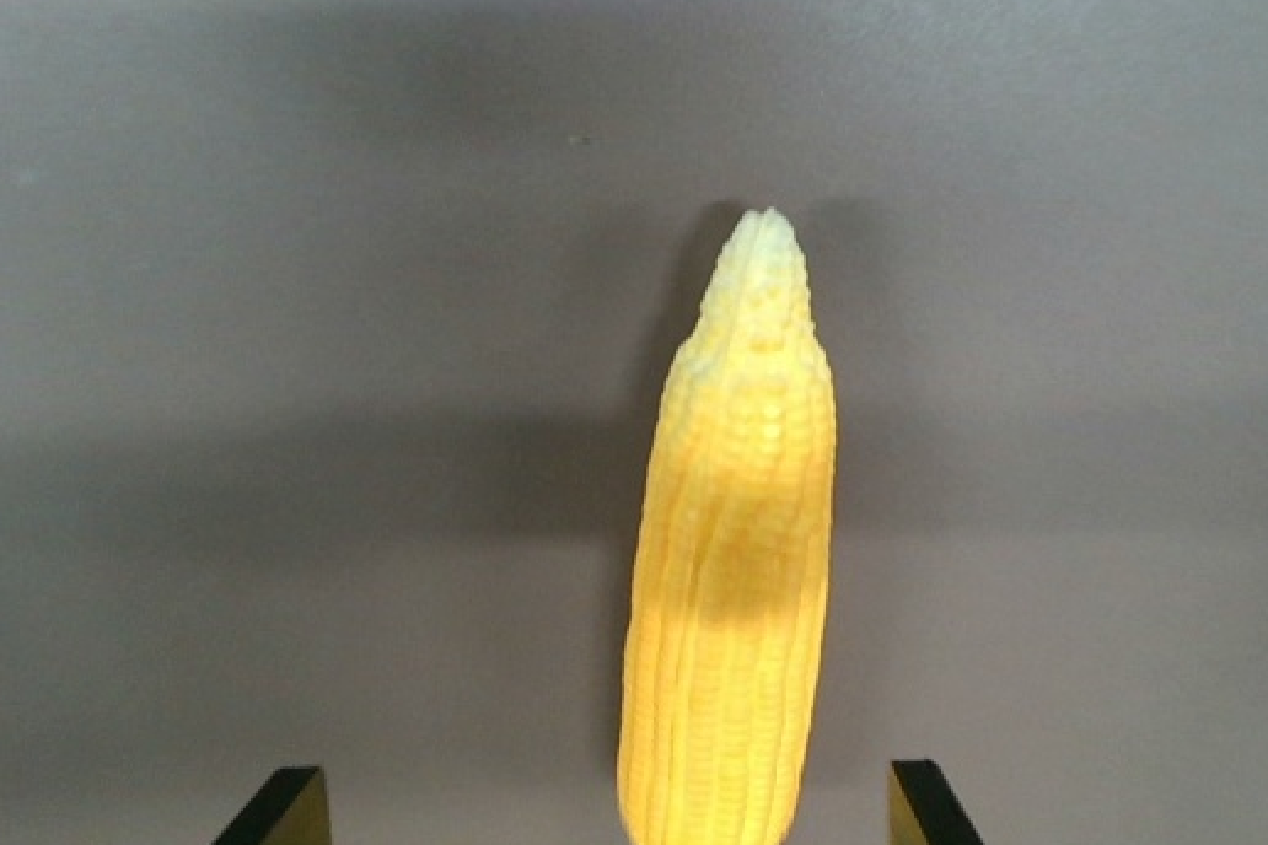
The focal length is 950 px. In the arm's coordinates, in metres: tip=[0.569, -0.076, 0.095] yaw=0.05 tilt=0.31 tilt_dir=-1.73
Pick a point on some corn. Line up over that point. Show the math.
Corn: pixel (735, 512)
Spot straight below the gripper: (641, 584)
Error right in the picture ≈ 0.021 m
Error up in the picture ≈ 0.023 m
Picture right, in the arm's axes = (cos(yaw), sin(yaw)) = (cos(0.05), sin(0.05)) = (0.999, 0.050)
Picture up, in the arm's axes = (-sin(yaw), cos(yaw)) = (-0.050, 0.999)
Move = error right × picture right + error up × picture up = 0.021 × (0.999, 0.050) + 0.023 × (-0.050, 0.999) = (0.020, 0.024) m
New position = tip + move = (0.569, -0.076) + (0.020, 0.024) = (0.589, -0.052) m
Distance to move = √(0.020² + 0.024²) = 0.031 m
Lined up to begin with (within 0.02 m)? 0.031 ≥ 0.02, so no
